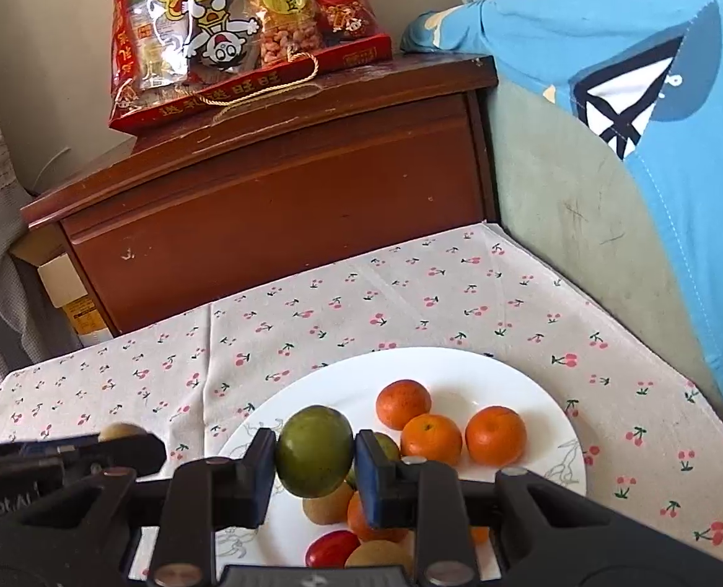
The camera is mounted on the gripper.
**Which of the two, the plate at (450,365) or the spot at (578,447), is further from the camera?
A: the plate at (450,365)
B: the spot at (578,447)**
A

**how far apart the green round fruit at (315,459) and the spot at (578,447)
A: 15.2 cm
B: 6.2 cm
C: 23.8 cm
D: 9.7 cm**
A

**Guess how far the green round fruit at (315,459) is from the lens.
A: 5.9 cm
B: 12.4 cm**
B

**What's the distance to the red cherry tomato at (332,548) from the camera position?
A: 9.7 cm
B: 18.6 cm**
B

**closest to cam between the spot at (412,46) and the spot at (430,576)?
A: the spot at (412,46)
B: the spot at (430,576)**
B

